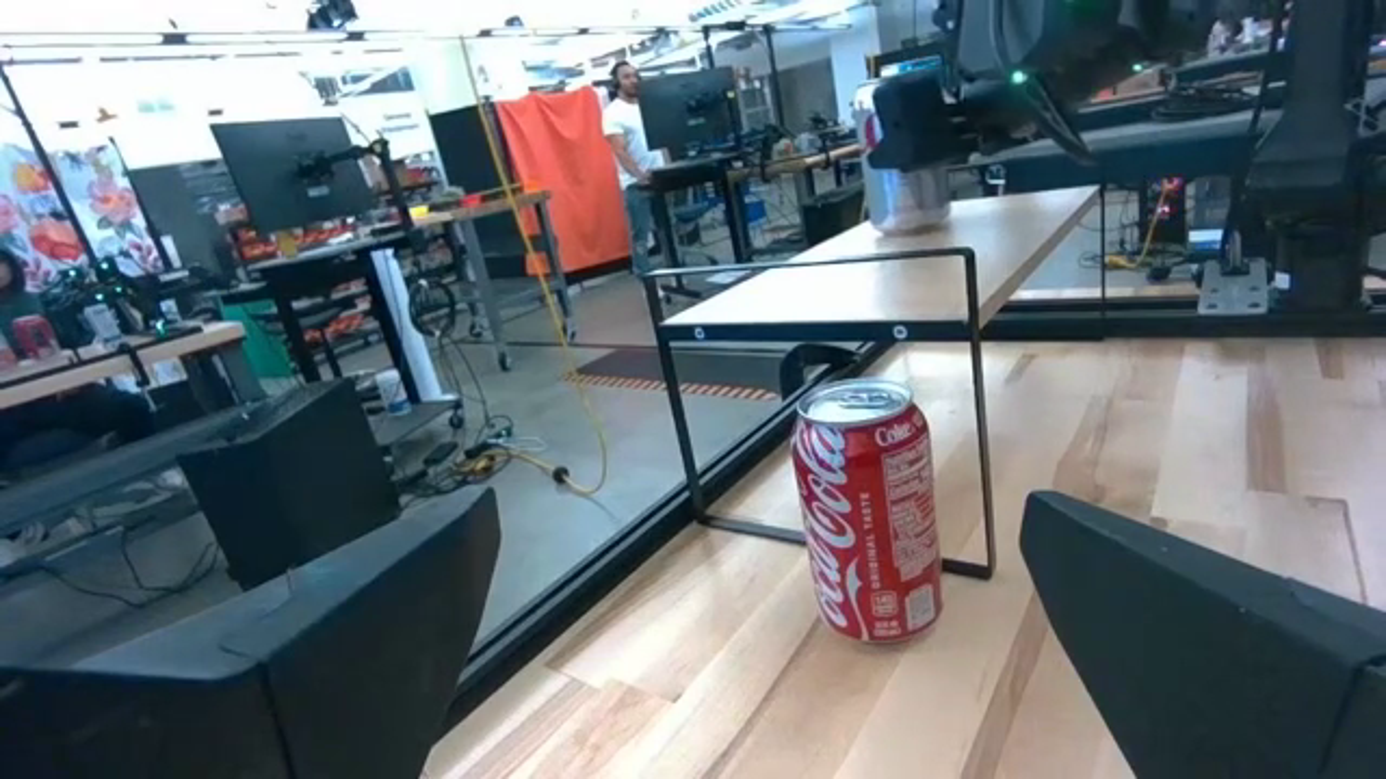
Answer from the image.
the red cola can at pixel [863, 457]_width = 0.060 metres.
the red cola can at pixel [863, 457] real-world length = 0.126 metres.
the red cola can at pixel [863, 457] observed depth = 0.309 metres.
